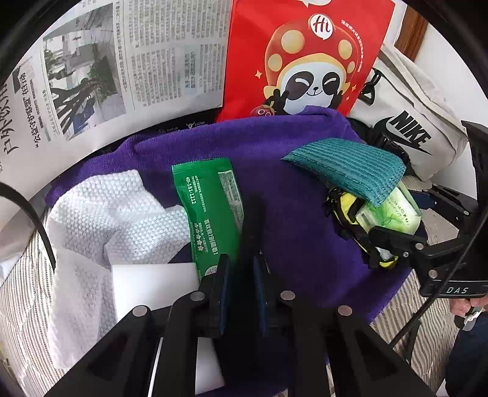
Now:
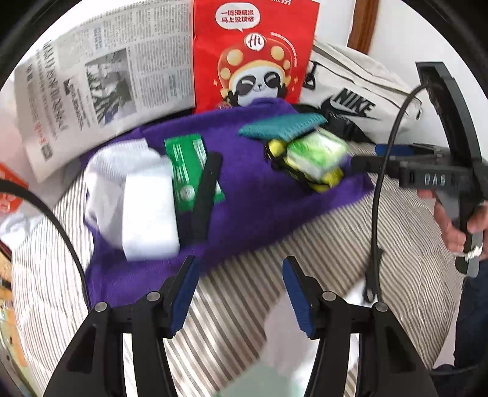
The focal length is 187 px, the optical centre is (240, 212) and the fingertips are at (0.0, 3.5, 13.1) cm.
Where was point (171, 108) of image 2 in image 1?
[184, 108]
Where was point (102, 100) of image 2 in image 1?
[68, 94]
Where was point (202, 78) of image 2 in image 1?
[239, 63]
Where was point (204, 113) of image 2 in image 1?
[237, 122]
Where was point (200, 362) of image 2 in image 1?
out of view
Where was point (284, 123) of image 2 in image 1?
[364, 167]
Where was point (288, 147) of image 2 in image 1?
[364, 206]
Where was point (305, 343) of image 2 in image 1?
out of view
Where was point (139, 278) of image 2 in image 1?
out of view
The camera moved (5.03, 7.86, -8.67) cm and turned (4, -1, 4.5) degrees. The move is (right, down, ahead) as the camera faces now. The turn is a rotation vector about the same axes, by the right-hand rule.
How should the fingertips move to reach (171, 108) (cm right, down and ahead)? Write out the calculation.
Same point in image 1: (184, 108)
Lens distortion: too large to triangulate
Depth by eye ≈ 24.4 cm
Right of the camera ≈ -10.8 cm
Down from the camera ≈ -16.0 cm
From the fingertips = (right, down, depth) − fingertips = (-10.8, -16.0, 24.4) − (0.0, 3.5, 13.1) = (-10.8, -19.5, 11.3) cm
Between the fingers? no
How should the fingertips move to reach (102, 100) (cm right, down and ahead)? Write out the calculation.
Same point in image 1: (68, 94)
Lens distortion: significant, but it mostly cancels in the depth
Without the rotation = (68, 94) rotated by (-4, 1, -4.5) degrees = (72, 126)
Shift in x = 72 − 102 = -30 px
Pixels from centre = 72 − 240 = -168 px
Depth = (focal length × move right − pixels from centre × move ahead) / shift = (187 × 5.03 − (-168) × (-8.67)) / (-30) = (940.61 − 1456.56) / (-30) = -515.95 / (-30) = 17.2 cm
Right of the camera ≈ -19.3 cm
Down from the camera ≈ -15.6 cm
From the fingertips = (right, down, depth) − fingertips = (-19.3, -15.6, 17.2) − (0.0, 3.5, 13.1) = (-19.3, -19.1, 4.1) cm
Between the fingers? no
